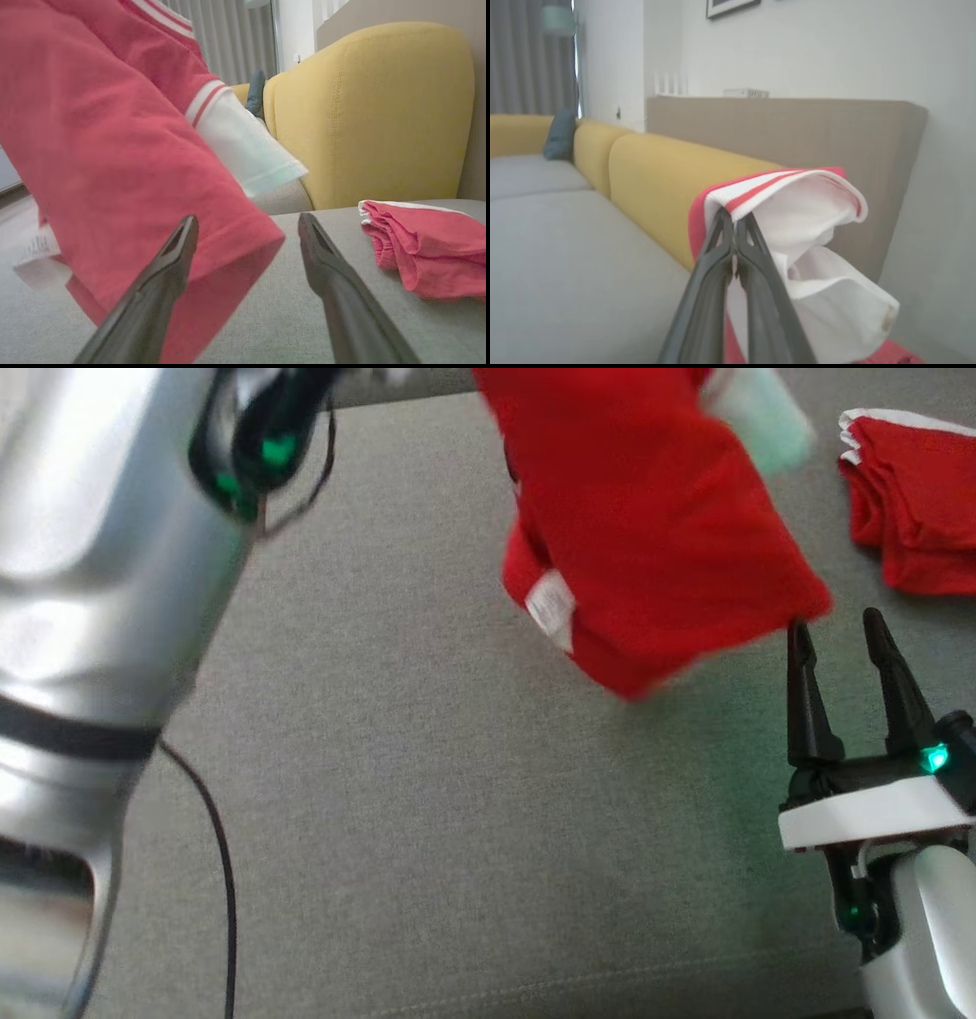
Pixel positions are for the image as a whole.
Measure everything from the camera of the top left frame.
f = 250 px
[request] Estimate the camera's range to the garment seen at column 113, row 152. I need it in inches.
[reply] 5.4in.
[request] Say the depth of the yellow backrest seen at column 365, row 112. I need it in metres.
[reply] 0.493m.
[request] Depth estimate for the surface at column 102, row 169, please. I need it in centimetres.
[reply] 13.9cm.
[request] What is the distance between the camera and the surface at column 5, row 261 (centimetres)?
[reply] 43.5cm.
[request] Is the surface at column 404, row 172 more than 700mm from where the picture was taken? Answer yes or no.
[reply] No.
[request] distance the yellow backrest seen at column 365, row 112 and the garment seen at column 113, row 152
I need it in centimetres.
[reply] 48.7cm.
